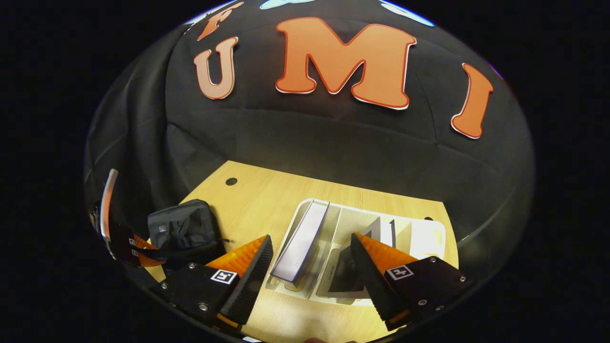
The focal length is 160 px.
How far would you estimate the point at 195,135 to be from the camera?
0.674 metres

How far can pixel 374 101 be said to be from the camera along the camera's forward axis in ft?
1.038

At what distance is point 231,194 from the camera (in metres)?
0.541

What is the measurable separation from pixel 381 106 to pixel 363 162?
0.732ft

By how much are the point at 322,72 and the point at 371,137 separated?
0.250 meters

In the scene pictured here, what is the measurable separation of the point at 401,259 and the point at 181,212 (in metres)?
0.525

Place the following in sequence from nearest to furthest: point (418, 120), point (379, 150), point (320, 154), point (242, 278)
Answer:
point (242, 278)
point (418, 120)
point (379, 150)
point (320, 154)

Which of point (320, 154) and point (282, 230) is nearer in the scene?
point (282, 230)

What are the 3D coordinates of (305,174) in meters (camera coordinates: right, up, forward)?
(-0.001, 0.008, 0.626)

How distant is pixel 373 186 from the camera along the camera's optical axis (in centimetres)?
54.7

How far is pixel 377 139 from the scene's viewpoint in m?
0.402

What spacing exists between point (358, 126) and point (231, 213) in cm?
50.7

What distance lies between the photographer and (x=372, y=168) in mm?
487

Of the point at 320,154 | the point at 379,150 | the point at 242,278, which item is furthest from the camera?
the point at 320,154

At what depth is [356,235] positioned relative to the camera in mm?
143

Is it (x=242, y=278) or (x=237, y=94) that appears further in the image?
(x=237, y=94)

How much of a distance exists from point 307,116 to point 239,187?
0.400 metres

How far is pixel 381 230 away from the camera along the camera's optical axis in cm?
19.4

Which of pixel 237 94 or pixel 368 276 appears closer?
pixel 368 276

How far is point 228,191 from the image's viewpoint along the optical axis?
0.553m

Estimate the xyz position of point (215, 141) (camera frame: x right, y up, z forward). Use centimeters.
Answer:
(-45.7, 19.6, 65.8)

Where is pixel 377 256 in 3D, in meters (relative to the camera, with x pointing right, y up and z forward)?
(0.056, -0.072, 0.095)

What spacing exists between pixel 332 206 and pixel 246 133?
46.6cm
